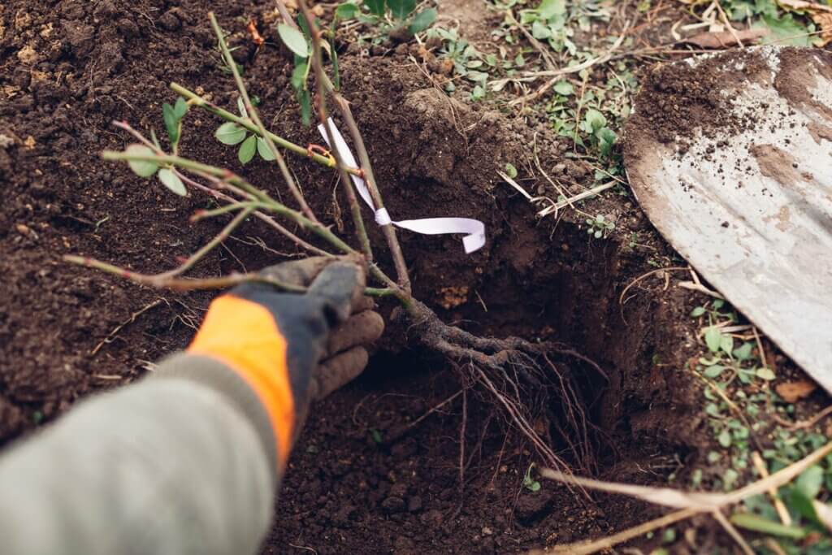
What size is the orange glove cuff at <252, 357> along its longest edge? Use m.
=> 0.124 m.
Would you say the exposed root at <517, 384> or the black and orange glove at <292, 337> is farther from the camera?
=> My answer is the exposed root.
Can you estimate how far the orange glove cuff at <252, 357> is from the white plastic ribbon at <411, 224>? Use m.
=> I'd say 0.328 m.
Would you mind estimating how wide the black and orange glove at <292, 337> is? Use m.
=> Best guess: 0.106 m.
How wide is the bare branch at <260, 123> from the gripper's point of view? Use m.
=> It's about 0.006 m across.
